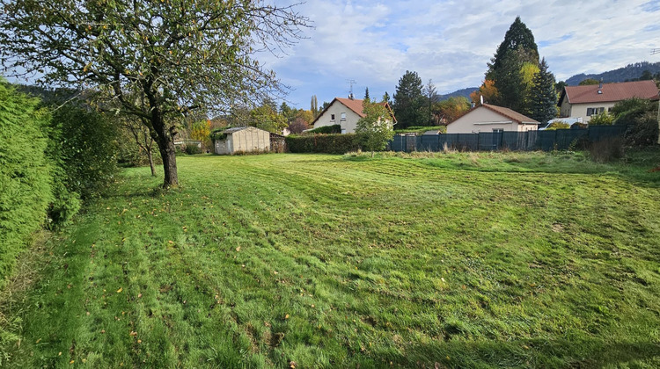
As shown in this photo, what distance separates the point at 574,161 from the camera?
12609 millimetres

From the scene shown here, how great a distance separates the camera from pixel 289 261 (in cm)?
444

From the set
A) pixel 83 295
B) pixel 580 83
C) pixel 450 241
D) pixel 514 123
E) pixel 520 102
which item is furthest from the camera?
pixel 580 83

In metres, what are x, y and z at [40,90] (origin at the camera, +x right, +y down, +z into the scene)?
(-7.07, -2.32, 6.92)

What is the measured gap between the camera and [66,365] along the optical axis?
2514 mm

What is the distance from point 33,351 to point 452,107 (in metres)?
64.0

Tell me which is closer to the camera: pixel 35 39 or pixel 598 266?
pixel 598 266

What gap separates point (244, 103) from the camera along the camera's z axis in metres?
7.22

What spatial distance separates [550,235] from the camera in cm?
505

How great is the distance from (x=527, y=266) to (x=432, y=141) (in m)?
19.9

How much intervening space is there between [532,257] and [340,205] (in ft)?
14.2

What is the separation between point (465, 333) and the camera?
278 centimetres

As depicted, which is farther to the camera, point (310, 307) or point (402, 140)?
point (402, 140)

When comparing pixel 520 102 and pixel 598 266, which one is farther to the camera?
pixel 520 102

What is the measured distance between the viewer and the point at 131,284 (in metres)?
3.80

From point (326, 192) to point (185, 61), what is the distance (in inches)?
197

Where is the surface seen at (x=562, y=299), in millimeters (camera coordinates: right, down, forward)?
(2678, 1321, 3252)

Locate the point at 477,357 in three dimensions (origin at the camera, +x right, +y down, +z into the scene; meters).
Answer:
(1.29, 1.52, 2.48)

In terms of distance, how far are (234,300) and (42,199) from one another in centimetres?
373

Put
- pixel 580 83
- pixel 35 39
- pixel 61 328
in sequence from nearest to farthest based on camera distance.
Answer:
pixel 61 328 → pixel 35 39 → pixel 580 83

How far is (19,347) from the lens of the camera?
105 inches

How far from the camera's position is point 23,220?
376 centimetres

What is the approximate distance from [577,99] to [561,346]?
53.4 metres
